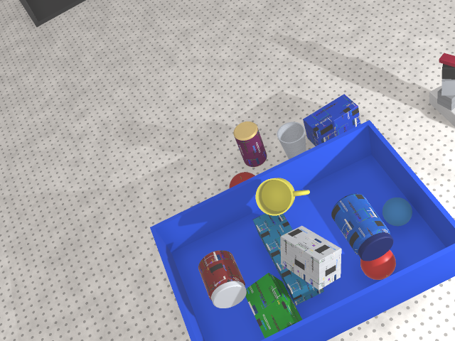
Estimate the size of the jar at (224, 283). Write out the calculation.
True size: about 12.6 cm
Endpoints: (211, 252), (233, 305)
Apparent size = sqrt((233 - 211)^2 + (305 - 252)^2) = 57 px
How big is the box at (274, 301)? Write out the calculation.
True size: about 9.0 cm
Endpoints: (253, 312), (289, 294)
Apparent size = sqrt((289 - 253)^2 + (312 - 294)^2) = 40 px
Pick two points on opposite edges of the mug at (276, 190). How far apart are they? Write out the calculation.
True size: about 8.1 cm
Endpoints: (268, 179), (289, 206)
Apparent size = sqrt((289 - 268)^2 + (206 - 179)^2) = 34 px
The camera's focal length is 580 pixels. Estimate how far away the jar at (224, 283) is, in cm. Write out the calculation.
Depth = focal length * true size / apparent size = 580 * 12.6 / 57 = 128.2 cm
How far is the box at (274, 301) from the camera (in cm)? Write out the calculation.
Depth = focal length * true size / apparent size = 580 * 9.0 / 40 = 130.5 cm
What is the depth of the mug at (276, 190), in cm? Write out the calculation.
Depth = focal length * true size / apparent size = 580 * 8.1 / 34 = 138.2 cm
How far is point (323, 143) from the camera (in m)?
1.417
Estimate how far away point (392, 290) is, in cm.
118.8
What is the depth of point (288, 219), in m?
1.450
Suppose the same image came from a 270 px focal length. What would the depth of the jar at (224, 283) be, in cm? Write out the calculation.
Depth = focal length * true size / apparent size = 270 * 12.6 / 57 = 59.7 cm
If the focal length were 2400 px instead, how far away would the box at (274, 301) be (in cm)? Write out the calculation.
Depth = focal length * true size / apparent size = 2400 * 9.0 / 40 = 540.0 cm
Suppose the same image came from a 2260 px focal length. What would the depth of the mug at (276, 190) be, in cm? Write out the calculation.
Depth = focal length * true size / apparent size = 2260 * 8.1 / 34 = 538.4 cm
